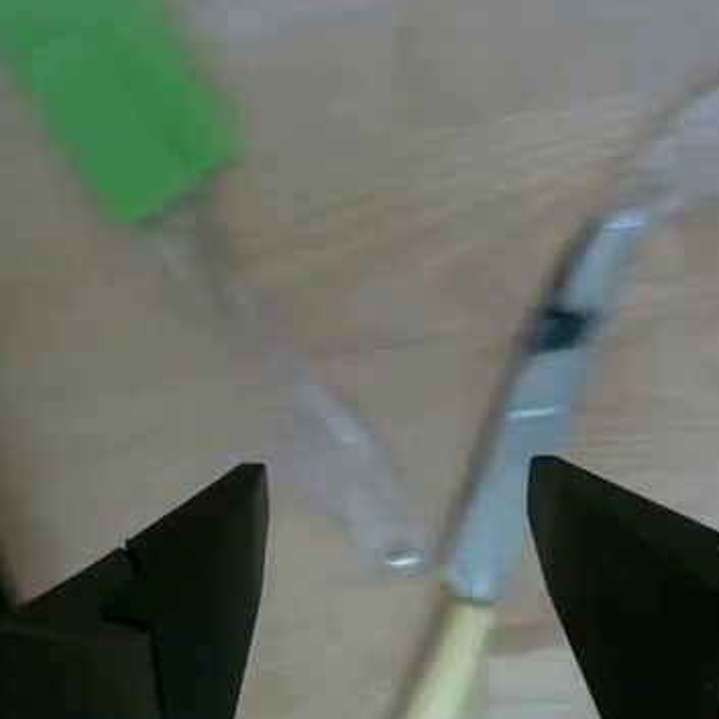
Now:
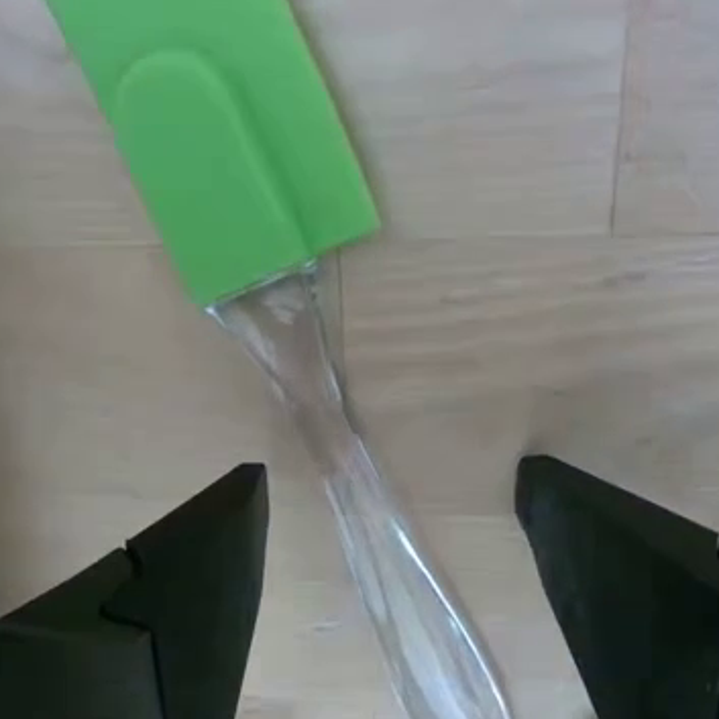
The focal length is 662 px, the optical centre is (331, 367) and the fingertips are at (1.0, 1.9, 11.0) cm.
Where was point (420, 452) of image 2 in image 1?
[297, 313]
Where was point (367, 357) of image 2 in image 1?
[246, 247]
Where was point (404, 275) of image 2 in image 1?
[260, 180]
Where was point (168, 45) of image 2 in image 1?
[63, 34]
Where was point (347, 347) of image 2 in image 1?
[230, 240]
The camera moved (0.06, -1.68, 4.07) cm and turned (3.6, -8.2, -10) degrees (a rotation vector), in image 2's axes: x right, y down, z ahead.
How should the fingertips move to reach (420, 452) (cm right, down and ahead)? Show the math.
Match in image 1: (297, 313)
Lens distortion: small
Corrected for the turn = (297, 313) rotated by (-3.6, 8.2, 10) degrees = (398, 358)
Parallax in y = 358 - 452 = -94 px
Pixels from centre = 358 - 367 = -9 px
Depth = (focal length * move down - pixels from centre * move ahead) / parallax = (662 * (-1.68) - (-9) * 4.07) / (-94) = (-1112.16 - (-36.63)) / (-94) = -1075.53 / (-94) = 11.4 cm
Right of the camera = (x - centre x) * depth / focal length = (420 - 331) * 11.4 / 662 = 1.5 cm
Down from the camera = (y - centre y) * depth / focal length = (452 - 367) * 11.4 / 662 = 1.5 cm
From the fingertips = (right, down, depth) - fingertips = (1.5, 1.5, 11.4) - (1.0, 1.9, 11.0) = (0.5, -0.4, 0.4) cm
If I closed now, would that point be between the fingertips? maybe
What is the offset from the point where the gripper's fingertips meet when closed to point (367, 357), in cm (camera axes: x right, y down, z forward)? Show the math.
Match in image 1: (246, 247)
Lens distortion: small
Corrected for the turn = (246, 247) rotated by (-3.6, 8.2, 10) degrees = (359, 285)
Parallax in y = 285 - 357 = -72 px
Pixels from centre = 285 - 367 = -82 px
Depth = (focal length * move down - pixels from centre * move ahead) / parallax = (662 * (-1.68) - (-82) * 4.07) / (-72) = (-1112.16 - (-333.74)) / (-72) = -778.42 / (-72) = 10.8 cm
Right of the camera = (x - centre x) * depth / focal length = (367 - 331) * 10.8 / 662 = 0.6 cm
Down from the camera = (y - centre y) * depth / focal length = (357 - 367) * 10.8 / 662 = -0.2 cm
From the fingertips = (right, down, depth) - fingertips = (0.6, -0.2, 10.8) - (1.0, 1.9, 11.0) = (-0.4, -2.1, -0.2) cm
If I closed now, would that point be between the fingertips? no
